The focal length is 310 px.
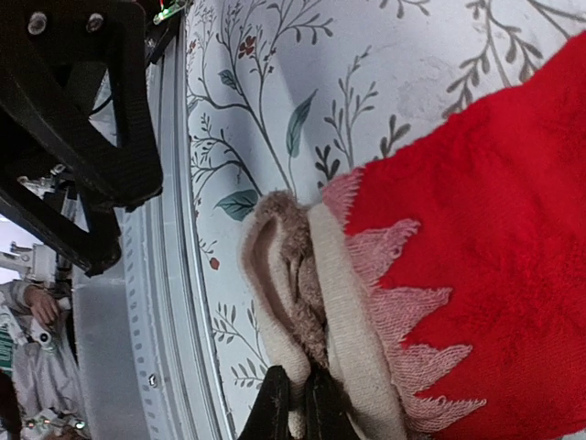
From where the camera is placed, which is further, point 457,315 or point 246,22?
point 246,22

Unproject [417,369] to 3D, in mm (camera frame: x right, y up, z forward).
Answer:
(28, -34, 61)

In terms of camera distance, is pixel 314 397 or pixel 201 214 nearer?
pixel 314 397

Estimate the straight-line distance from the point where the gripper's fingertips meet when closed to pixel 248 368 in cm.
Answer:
3.9

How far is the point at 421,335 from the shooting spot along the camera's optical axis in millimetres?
63

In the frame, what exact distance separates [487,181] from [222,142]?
0.432 feet

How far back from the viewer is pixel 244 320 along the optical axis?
0.423 feet

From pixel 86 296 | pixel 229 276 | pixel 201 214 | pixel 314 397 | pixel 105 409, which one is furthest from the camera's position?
pixel 86 296

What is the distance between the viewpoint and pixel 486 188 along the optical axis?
0.062 metres

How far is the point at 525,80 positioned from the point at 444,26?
0.111 ft

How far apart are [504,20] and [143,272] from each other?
0.815 ft

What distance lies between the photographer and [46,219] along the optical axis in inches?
3.37

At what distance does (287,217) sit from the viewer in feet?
0.311

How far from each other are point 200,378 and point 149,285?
83 mm

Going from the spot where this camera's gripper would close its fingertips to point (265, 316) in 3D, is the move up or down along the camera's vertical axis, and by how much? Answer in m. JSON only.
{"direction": "up", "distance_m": 0.022}

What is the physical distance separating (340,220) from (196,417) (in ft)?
0.492

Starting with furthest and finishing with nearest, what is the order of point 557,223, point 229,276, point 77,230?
point 229,276 > point 77,230 > point 557,223

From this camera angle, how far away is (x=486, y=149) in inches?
2.48

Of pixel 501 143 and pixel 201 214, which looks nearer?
pixel 501 143

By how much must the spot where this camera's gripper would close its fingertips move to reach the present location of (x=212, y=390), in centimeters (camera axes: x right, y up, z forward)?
(-4.3, -3.6, 4.6)

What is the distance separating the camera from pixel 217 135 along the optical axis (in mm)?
164

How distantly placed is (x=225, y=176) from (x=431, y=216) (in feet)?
0.357

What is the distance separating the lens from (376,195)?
0.076 m

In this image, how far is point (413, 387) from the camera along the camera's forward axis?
6.1 cm

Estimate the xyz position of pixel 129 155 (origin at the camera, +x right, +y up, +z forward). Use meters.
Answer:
(-0.043, 0.016, 0.073)

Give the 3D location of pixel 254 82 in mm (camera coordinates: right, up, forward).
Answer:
(-20, 68, 147)

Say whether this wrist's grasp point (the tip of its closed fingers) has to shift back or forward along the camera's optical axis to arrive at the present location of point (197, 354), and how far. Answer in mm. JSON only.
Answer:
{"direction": "forward", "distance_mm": 59}
